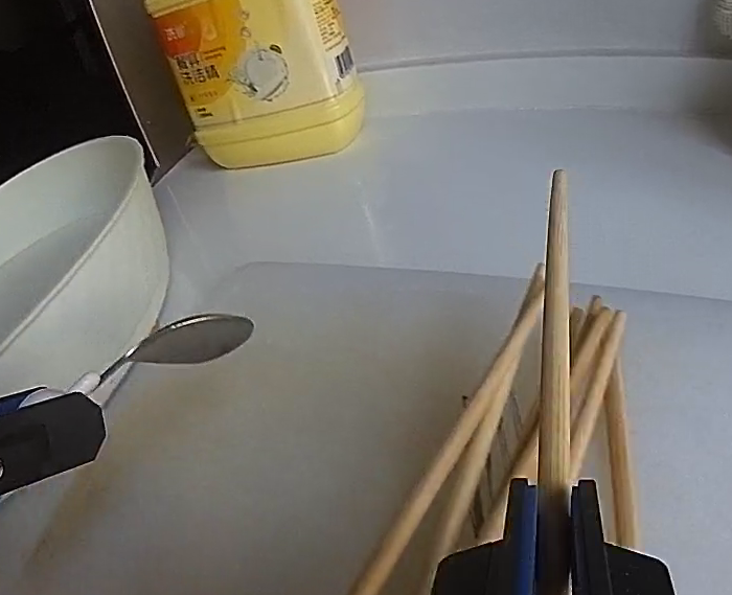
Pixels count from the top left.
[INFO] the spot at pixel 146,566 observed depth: 8.8 inches
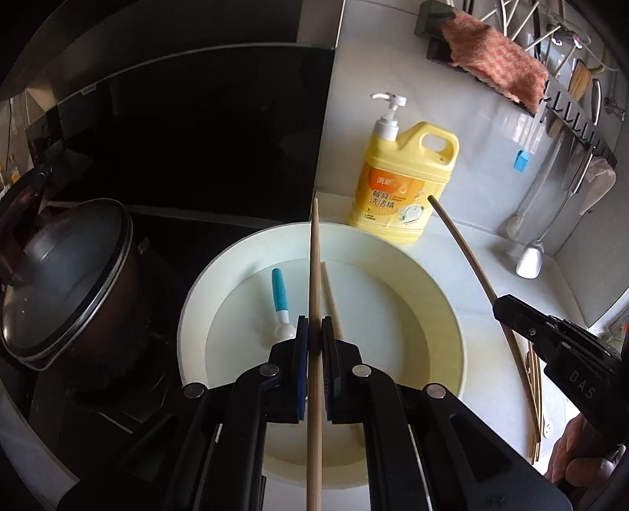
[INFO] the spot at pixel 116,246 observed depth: 5.4 inches
